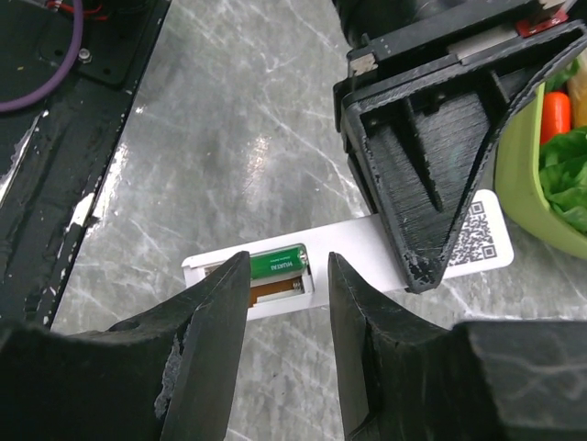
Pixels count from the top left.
The distance from the fingertips to the green battery is 16 millimeters.
